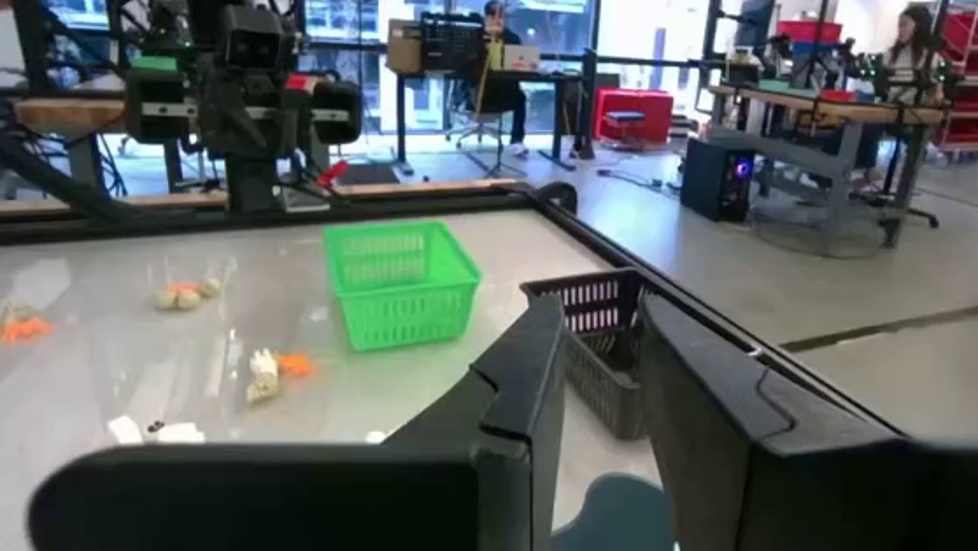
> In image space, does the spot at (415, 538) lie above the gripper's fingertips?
No.
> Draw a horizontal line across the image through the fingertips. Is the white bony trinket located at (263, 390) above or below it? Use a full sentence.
The white bony trinket located at (263, 390) appears below the fingertips in the image.
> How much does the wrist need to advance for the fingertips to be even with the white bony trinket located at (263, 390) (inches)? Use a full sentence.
Looking down the gripper's axis, the fingertips are behind the white bony trinket located at (263, 390) by 8.0 in.
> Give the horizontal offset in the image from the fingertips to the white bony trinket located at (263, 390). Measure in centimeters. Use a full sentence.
The left-right offset of the white bony trinket located at (263, 390) with respect to the end effector is 19.6 cm to the left.
